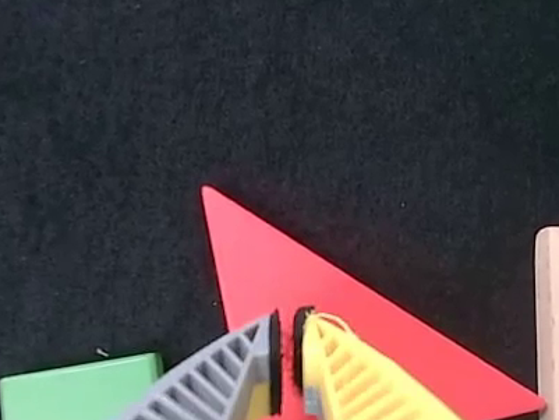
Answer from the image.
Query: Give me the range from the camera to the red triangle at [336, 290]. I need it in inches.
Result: 5.6
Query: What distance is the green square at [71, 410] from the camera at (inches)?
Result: 5.4
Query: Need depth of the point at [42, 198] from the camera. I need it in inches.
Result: 6.1
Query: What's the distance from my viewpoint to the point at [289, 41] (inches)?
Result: 6.4
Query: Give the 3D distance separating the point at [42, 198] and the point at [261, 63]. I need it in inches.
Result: 2.5
